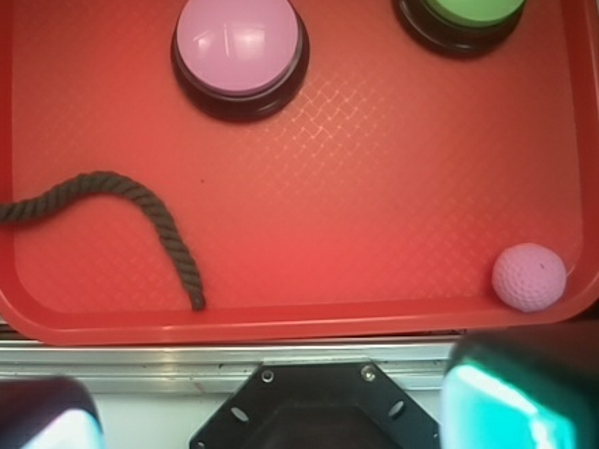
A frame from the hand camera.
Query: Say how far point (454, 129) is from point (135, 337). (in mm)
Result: I get 240 mm.
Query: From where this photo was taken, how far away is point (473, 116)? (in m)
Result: Depth: 0.299 m.
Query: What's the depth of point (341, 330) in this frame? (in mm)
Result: It's roughly 276 mm from the lens.
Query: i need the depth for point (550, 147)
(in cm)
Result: I'd estimate 30.1 cm.
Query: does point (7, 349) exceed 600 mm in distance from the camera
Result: nope
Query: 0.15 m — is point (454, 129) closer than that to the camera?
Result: nope
